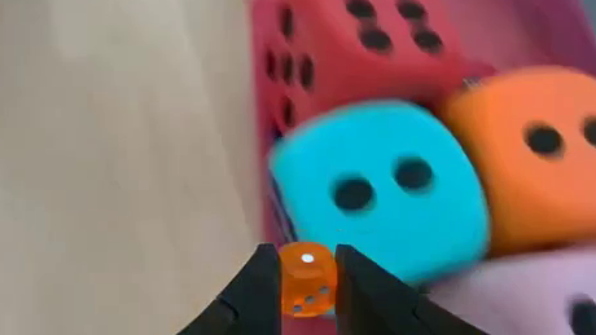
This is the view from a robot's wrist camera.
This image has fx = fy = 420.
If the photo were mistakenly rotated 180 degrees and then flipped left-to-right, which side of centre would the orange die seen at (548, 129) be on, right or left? Right
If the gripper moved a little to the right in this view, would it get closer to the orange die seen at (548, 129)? Yes
